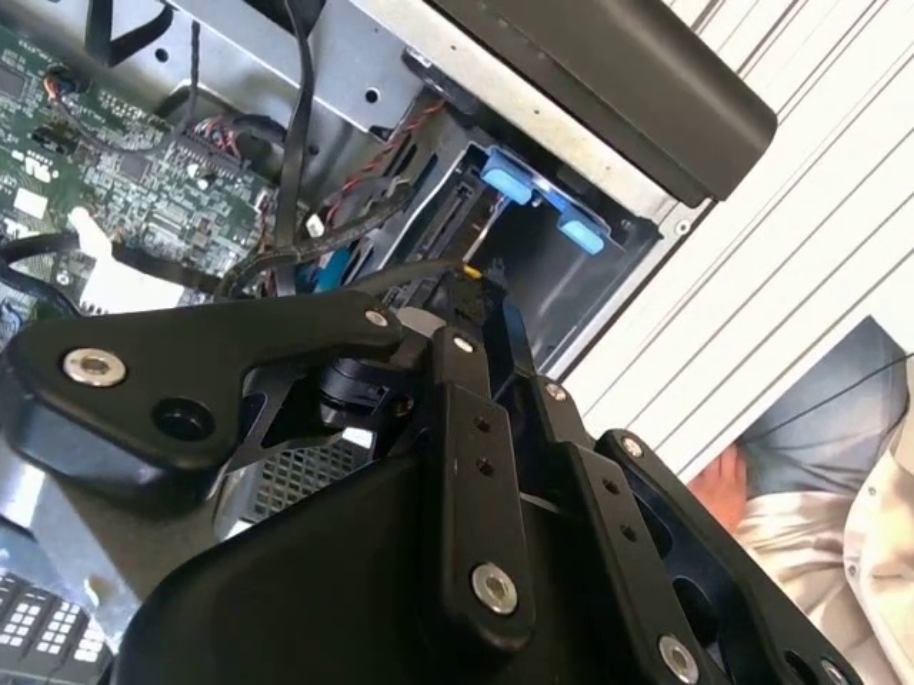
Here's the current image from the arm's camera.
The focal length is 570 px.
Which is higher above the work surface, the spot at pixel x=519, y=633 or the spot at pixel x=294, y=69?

spot at pixel x=519, y=633

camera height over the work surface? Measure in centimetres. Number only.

32.5

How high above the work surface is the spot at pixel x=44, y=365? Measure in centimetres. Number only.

26.6

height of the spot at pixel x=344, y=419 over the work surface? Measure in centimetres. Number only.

23.9

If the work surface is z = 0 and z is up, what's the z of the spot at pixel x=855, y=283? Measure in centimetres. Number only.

0.0

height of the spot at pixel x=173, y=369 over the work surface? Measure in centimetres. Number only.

25.9

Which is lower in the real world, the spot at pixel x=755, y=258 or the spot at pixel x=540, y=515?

spot at pixel x=755, y=258

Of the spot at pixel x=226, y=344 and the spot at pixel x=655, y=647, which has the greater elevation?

spot at pixel x=655, y=647

